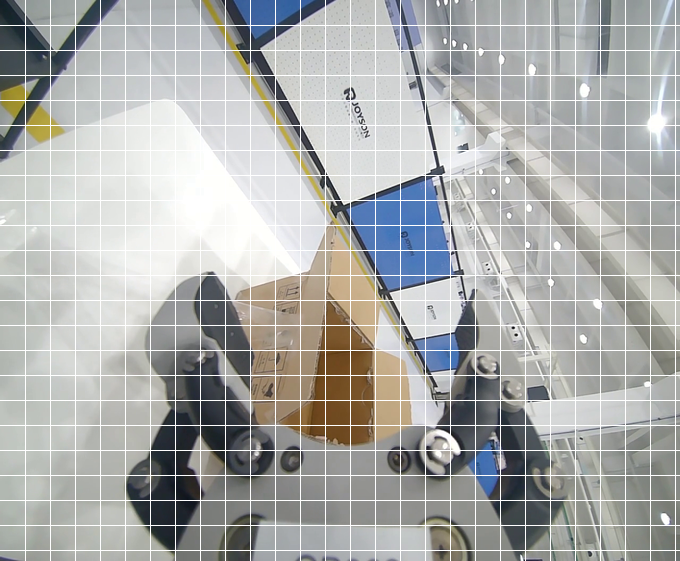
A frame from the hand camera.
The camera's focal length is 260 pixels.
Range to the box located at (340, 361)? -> Approximately 0.63 m
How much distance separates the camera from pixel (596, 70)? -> Approximately 3.39 m
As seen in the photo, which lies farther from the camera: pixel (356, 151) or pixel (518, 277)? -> Pixel (518, 277)
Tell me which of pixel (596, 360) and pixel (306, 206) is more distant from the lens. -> Pixel (596, 360)
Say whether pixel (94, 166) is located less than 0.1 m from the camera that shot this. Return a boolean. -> False
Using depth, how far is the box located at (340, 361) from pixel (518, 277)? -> Approximately 6.90 m
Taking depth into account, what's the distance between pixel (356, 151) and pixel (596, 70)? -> Approximately 4.45 m
